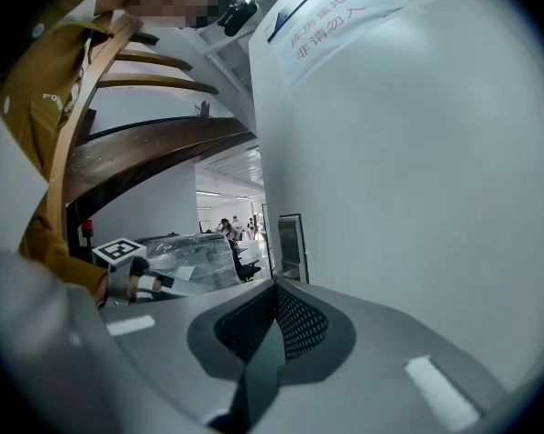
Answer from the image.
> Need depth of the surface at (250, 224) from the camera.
440.4 centimetres
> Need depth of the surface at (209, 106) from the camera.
258.0 centimetres
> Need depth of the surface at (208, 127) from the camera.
99.6 centimetres
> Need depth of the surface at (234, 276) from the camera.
105.6 centimetres
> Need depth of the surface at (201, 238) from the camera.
85.4 centimetres
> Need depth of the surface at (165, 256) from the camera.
65.4 centimetres
